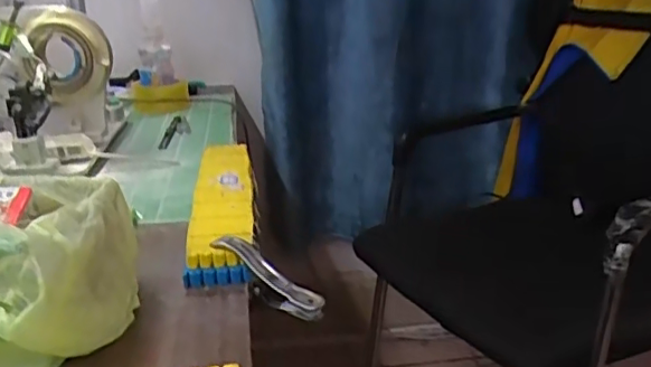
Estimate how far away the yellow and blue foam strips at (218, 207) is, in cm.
69.9
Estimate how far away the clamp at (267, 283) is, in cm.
54.4
